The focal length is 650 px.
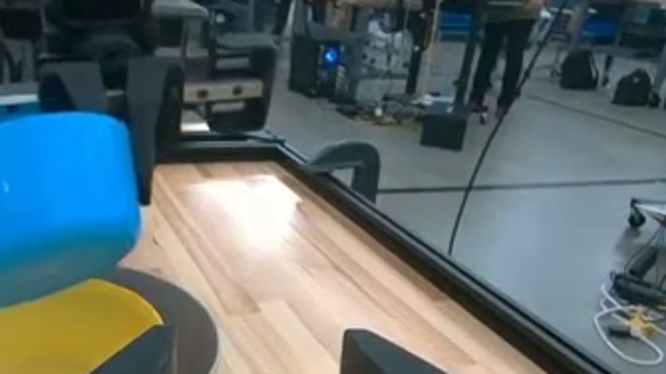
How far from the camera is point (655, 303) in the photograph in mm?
2740

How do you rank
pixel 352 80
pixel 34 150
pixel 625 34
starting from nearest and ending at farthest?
pixel 34 150 → pixel 352 80 → pixel 625 34

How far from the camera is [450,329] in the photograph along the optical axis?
486 mm

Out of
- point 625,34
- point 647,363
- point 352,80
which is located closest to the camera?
point 647,363

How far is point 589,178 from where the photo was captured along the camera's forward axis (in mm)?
4397

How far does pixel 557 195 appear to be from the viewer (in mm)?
3985

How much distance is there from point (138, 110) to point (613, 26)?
6165mm

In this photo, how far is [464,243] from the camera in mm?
3100

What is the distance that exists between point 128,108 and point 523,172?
13.717 feet

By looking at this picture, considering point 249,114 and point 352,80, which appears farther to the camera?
point 352,80

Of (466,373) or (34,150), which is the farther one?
(466,373)

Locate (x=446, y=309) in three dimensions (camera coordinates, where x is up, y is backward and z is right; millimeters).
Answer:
(-95, -512, 84)

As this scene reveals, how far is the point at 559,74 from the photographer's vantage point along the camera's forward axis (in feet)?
19.832

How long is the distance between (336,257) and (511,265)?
2496mm

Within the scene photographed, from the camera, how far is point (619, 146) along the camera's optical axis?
17.460ft

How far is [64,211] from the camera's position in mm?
235

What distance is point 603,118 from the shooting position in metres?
5.788

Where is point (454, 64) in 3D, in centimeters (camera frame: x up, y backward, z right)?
(87.5, -499.8, 83.8)

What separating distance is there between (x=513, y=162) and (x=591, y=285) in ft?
5.724

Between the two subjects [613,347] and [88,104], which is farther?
[613,347]

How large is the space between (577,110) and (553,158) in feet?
4.239

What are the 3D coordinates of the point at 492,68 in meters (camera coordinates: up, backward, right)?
(0.802, -4.789, 1.053)

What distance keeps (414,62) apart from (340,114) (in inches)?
25.01
